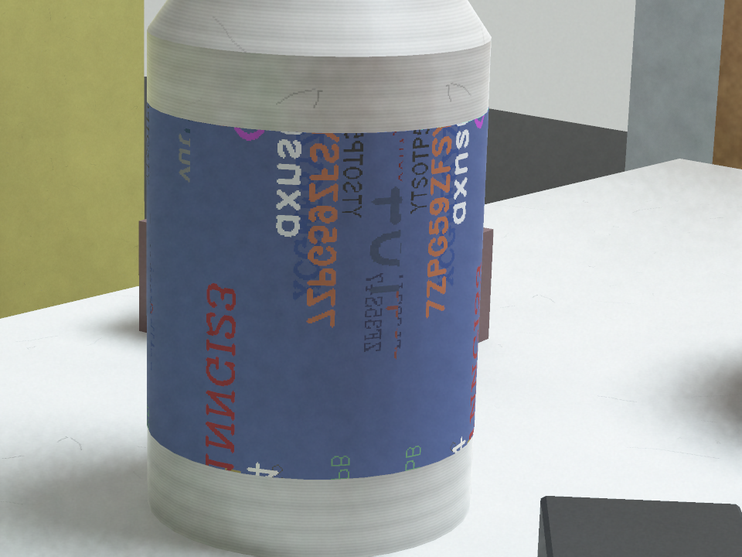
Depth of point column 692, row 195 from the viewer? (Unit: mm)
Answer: 636
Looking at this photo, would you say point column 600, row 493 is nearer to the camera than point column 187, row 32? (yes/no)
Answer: No.
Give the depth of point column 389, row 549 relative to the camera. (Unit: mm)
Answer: 334
